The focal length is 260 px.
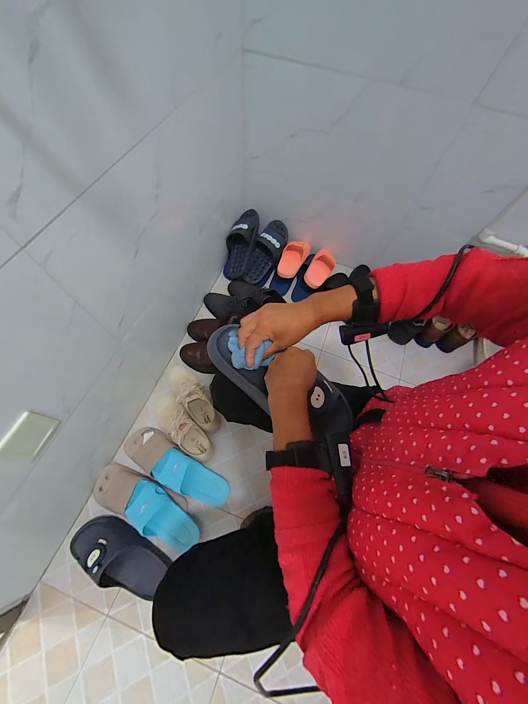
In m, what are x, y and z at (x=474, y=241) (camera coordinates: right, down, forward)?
(0.712, -0.375, 0.873)

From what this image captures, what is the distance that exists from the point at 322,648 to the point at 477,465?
178mm

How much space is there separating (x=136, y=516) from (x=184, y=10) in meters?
1.285

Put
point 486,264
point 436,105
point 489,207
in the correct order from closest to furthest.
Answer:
point 486,264
point 436,105
point 489,207

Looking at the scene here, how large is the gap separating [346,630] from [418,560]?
9.3 centimetres

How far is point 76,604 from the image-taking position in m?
0.645

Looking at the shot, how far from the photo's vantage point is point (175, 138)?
903 millimetres

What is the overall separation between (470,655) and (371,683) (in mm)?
83

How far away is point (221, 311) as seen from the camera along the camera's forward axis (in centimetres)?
98.0

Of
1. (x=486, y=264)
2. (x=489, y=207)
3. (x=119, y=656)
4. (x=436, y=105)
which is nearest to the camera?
(x=486, y=264)

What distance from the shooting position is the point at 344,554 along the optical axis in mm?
246

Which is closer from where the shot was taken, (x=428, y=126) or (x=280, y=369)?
(x=280, y=369)

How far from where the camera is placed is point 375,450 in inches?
10.84

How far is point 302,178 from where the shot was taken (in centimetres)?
100.1

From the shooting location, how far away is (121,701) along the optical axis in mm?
588

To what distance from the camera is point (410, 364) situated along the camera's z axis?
102.7cm

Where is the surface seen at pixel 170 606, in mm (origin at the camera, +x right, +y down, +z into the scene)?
(-140, 380, 385)

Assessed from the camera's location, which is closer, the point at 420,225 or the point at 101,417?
the point at 101,417

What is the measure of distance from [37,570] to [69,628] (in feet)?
0.531

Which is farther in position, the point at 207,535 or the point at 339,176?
the point at 339,176

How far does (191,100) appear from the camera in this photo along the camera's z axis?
0.824 m

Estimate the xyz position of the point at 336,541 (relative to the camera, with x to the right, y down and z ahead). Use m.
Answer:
(0.072, 0.189, 0.257)

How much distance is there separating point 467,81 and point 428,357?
828 millimetres
